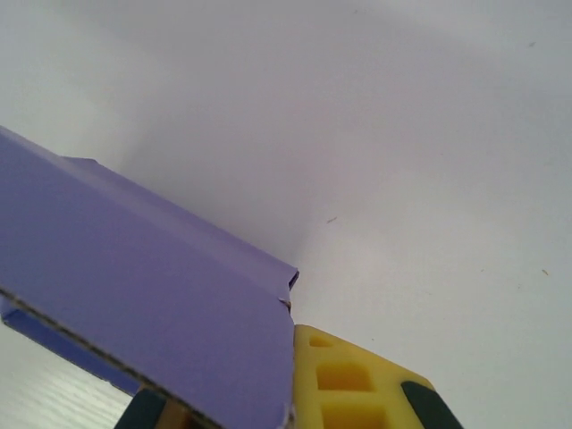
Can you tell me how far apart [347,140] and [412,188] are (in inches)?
2.31

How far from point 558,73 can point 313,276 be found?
0.792 ft

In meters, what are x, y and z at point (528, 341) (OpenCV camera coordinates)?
(0.169, 0.090, 0.242)

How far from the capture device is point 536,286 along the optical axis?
24.6 centimetres

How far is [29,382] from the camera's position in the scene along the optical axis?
0.779 feet

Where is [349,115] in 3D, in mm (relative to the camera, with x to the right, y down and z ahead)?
(45, -73, 259)

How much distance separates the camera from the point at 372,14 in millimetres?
267

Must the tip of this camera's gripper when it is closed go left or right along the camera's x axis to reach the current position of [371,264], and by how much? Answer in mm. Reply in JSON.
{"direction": "right", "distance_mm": 58}

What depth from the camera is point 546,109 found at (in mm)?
260

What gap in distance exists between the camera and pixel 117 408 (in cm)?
23.6

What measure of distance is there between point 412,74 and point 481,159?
8.2 centimetres

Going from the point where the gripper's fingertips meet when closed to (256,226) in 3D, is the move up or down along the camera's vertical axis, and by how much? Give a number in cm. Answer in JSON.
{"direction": "up", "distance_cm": 2.7}

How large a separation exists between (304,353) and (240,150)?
7.86 inches

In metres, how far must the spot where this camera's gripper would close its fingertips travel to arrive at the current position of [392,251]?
0.172

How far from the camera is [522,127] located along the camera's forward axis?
0.258 m

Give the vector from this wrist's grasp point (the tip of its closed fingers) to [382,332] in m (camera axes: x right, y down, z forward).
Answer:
(0.065, 0.047, 0.149)

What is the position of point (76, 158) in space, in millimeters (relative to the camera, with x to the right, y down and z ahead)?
(-156, -41, 255)

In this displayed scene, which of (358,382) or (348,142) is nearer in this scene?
(358,382)

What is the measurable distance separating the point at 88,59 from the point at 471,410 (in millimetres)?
376

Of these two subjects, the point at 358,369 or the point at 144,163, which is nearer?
the point at 358,369

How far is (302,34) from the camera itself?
10.45 inches

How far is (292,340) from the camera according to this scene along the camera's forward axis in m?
0.081

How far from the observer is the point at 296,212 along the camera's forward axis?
0.251m

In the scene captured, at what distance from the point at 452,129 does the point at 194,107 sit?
0.193 m
